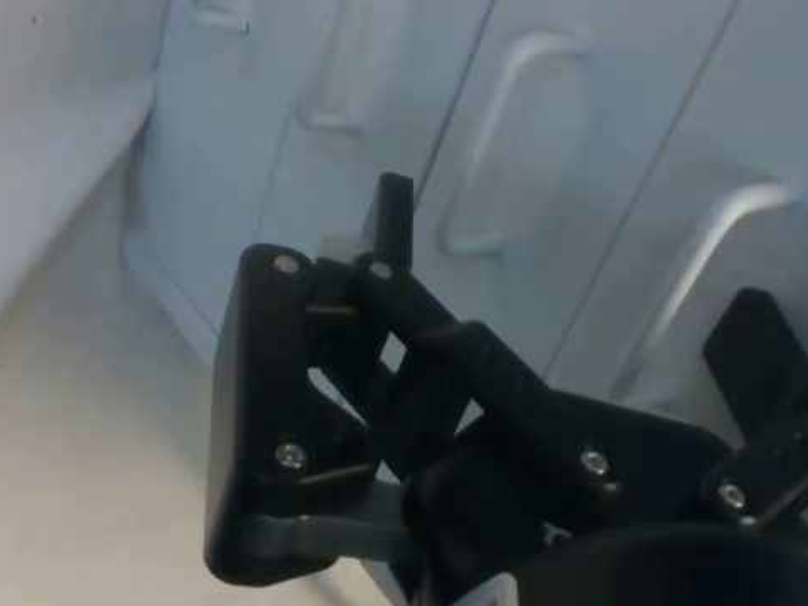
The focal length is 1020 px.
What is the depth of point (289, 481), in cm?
15.8
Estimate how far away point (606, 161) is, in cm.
27.5
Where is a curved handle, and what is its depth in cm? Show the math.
Pixel: (368, 10)
Opposite edges: (322, 39), (393, 60)
Size in pixels = sqrt((393 - 322)**2 + (60 - 39)**2) = 74 px
Real size ~ 2.4 cm
Depth = focal length * real size / size in pixels = 1020 * 2.4 / 74 = 33.1 cm
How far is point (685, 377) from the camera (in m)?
0.261
